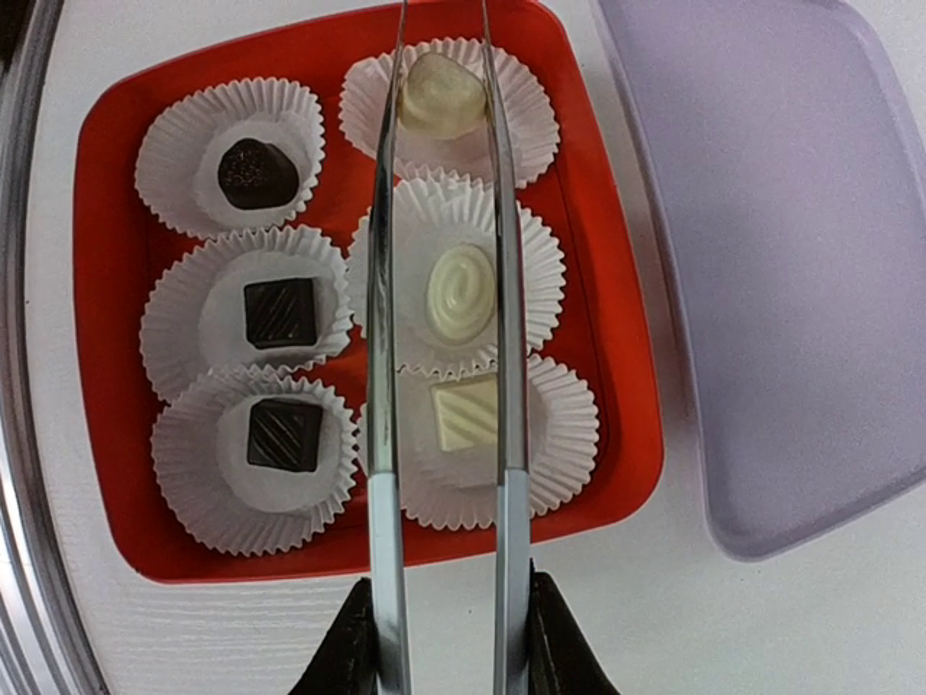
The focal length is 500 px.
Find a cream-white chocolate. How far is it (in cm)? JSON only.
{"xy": [460, 283], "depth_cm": 18.3}
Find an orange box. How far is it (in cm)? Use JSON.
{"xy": [123, 249], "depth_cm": 17.0}
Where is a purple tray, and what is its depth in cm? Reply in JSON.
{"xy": [779, 138], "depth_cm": 20.4}
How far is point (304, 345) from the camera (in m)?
0.19
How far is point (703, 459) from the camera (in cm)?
19.2
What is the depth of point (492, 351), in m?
0.18
